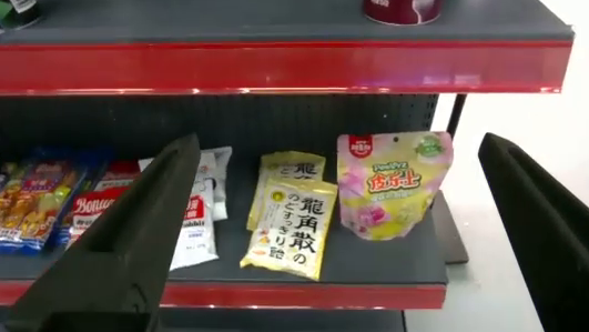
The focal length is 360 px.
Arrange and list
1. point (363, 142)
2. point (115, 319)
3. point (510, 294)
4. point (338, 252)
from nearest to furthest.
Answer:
point (115, 319)
point (363, 142)
point (338, 252)
point (510, 294)

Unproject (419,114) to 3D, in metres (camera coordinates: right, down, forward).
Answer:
(0.253, -0.102, 0.721)

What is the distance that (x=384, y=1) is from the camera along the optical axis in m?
0.271

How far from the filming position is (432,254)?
614mm

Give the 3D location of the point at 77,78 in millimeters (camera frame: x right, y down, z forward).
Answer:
(-174, -71, 301)

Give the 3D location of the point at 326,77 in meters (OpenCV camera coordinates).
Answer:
(0.026, -0.070, 0.286)

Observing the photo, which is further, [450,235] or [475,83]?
[450,235]

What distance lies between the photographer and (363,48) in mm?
274

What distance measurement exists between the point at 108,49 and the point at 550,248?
1.013 feet

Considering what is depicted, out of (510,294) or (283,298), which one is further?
(510,294)

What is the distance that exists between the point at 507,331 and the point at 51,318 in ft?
3.890

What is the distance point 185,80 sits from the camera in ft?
0.967

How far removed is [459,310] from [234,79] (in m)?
1.013

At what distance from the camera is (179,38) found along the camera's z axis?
28.2cm

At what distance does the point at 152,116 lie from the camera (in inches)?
29.28

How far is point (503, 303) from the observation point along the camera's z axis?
102.9 cm

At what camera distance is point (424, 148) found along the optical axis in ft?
1.743

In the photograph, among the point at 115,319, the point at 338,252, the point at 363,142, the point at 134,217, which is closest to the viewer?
the point at 115,319

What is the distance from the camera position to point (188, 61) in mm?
288

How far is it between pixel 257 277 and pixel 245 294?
0.037 meters

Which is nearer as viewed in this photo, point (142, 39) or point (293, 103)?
point (142, 39)

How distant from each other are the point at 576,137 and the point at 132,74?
1773 mm

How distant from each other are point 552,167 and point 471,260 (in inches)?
23.87
